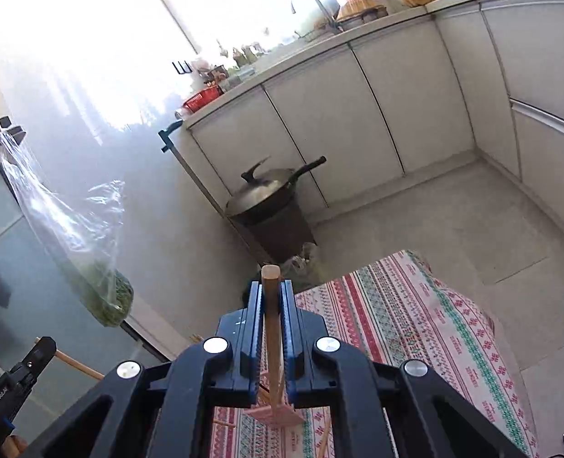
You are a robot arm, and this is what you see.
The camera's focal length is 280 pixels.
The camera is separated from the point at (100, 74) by 29.0 in.
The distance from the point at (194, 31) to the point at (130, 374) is 80.4 in.
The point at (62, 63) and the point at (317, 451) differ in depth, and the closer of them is the point at (317, 451).
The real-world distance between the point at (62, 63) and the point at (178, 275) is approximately 32.0 in.
